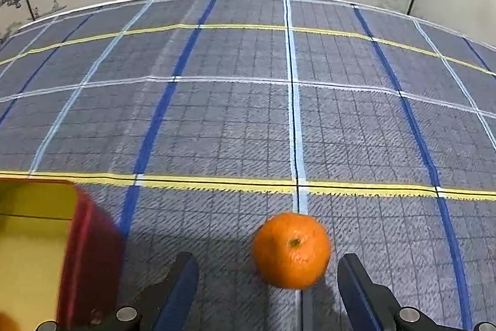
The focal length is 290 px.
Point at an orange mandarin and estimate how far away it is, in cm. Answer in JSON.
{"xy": [292, 257], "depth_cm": 12.4}
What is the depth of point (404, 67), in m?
0.269
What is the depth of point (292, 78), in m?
0.239
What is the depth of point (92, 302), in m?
0.105
